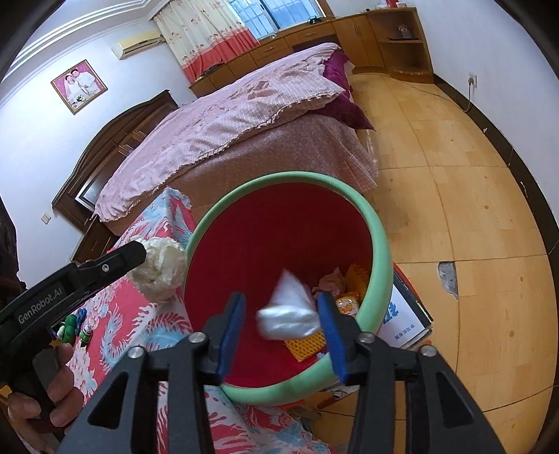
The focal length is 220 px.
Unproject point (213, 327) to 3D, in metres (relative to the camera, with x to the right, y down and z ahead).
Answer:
(-0.028, 0.042, 0.080)

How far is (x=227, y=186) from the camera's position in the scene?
0.732 metres

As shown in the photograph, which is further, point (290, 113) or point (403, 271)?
point (403, 271)

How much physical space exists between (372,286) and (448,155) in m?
1.103

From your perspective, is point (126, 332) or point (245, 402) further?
point (126, 332)

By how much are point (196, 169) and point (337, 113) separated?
1.691 feet

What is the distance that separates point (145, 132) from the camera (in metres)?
2.009

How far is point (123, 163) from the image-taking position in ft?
5.380

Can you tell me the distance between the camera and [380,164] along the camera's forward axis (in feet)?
3.098

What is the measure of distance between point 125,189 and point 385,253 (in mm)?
1479

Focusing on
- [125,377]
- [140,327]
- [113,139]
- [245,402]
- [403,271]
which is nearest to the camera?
[125,377]

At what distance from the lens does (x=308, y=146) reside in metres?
0.561

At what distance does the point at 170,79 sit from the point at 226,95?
79.90 inches

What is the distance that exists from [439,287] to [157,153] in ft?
5.522

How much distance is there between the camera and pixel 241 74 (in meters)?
2.425

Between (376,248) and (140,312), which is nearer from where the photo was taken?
(376,248)

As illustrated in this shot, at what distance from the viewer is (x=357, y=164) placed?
57.2 cm

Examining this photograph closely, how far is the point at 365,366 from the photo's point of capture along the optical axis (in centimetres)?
5.7

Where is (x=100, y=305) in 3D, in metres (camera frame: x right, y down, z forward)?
(-0.322, 0.132, 0.267)

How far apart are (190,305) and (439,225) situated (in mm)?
807

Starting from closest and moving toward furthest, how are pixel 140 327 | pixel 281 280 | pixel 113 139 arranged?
pixel 140 327 < pixel 281 280 < pixel 113 139

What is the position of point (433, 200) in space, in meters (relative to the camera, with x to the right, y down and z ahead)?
(0.614, -0.117, 0.699)

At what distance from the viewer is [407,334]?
0.278m
